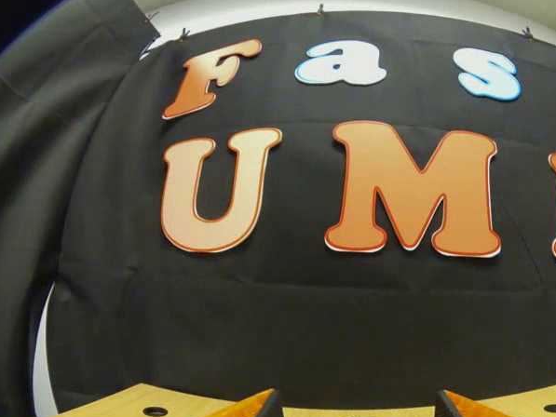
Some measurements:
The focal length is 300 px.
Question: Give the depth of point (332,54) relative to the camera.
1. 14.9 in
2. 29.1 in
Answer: 2. 29.1 in

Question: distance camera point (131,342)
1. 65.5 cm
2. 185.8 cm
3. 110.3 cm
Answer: 1. 65.5 cm

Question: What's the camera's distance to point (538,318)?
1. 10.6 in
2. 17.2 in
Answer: 2. 17.2 in

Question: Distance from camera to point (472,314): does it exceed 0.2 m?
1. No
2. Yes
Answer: 2. Yes

